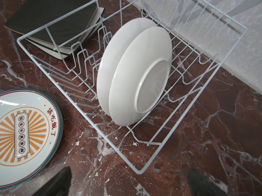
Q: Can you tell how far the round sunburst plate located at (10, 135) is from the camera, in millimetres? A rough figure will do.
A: 268
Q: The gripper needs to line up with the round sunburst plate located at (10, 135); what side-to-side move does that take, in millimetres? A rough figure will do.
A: 265 left
